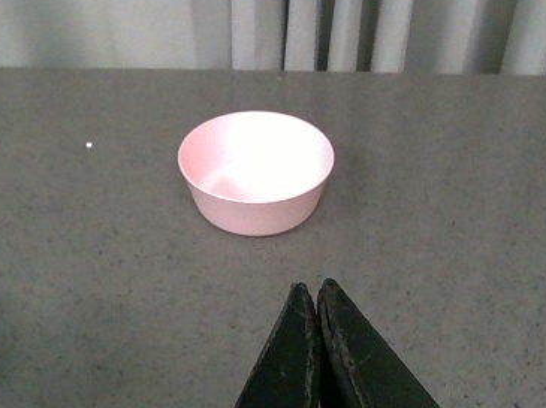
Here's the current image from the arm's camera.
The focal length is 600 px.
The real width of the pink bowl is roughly 11 centimetres.
